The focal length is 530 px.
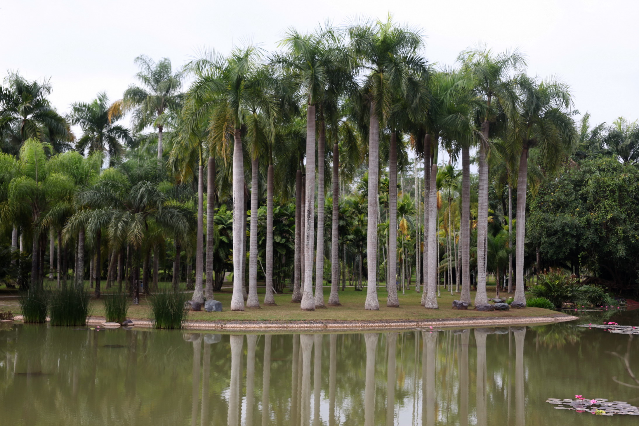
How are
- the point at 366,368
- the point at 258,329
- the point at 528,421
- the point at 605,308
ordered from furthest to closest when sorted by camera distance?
the point at 605,308
the point at 258,329
the point at 366,368
the point at 528,421

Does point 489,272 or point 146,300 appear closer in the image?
point 146,300

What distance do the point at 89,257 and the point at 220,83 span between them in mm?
23459

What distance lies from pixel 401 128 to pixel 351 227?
48.6ft

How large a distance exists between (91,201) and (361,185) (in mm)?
19884

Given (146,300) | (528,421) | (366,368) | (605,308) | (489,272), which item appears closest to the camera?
(528,421)

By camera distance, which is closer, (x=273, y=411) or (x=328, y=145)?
(x=273, y=411)

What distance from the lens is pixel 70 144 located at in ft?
156

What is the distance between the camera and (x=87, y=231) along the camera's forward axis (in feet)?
77.7

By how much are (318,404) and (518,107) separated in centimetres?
2095

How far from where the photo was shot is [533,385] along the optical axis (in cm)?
1091

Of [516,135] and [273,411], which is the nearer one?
[273,411]

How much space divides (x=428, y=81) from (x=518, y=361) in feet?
44.6

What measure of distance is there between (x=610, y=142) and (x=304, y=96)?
32.3m

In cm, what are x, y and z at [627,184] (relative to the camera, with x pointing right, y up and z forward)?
(2034, 186, 3522)

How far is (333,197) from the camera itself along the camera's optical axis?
25.0 m

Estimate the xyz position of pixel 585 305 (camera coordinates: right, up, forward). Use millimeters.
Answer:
(16139, -5599, 32438)

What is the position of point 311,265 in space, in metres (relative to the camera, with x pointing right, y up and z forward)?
(-0.33, -2.21, 22.50)

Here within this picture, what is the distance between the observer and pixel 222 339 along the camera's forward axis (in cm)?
1661

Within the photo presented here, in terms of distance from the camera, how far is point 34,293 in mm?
18734

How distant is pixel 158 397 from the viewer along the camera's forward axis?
9406mm

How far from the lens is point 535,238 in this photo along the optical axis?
122ft

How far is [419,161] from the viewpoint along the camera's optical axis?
104ft
